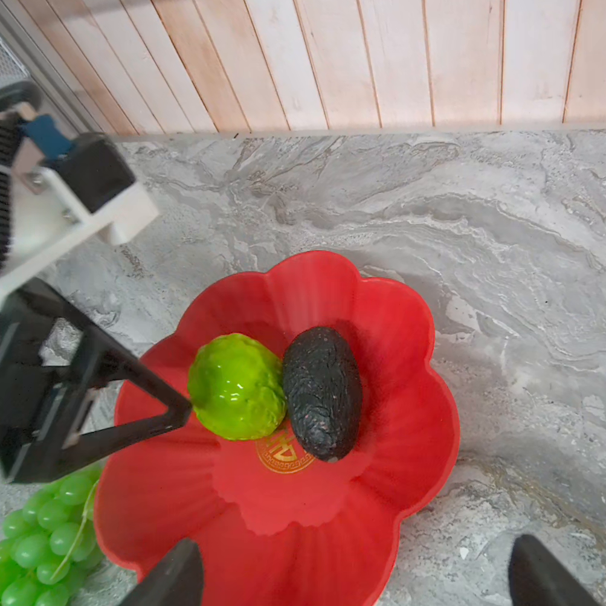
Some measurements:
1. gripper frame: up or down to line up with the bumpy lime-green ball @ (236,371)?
down
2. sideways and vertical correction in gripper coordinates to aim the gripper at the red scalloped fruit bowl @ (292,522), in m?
left by 0.037 m and down by 0.148 m
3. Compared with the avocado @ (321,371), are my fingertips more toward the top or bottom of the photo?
bottom
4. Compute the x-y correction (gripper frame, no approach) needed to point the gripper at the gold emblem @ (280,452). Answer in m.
left by 0.050 m and down by 0.128 m
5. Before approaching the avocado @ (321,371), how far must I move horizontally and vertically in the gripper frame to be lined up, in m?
left by 0.017 m and down by 0.058 m
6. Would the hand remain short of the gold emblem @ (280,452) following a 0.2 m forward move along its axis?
no
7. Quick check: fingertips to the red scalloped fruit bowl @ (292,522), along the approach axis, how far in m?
0.130 m
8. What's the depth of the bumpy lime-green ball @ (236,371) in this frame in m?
0.273 m
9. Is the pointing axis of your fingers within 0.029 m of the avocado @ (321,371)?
no
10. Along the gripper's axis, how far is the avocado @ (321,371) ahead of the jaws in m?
0.167 m
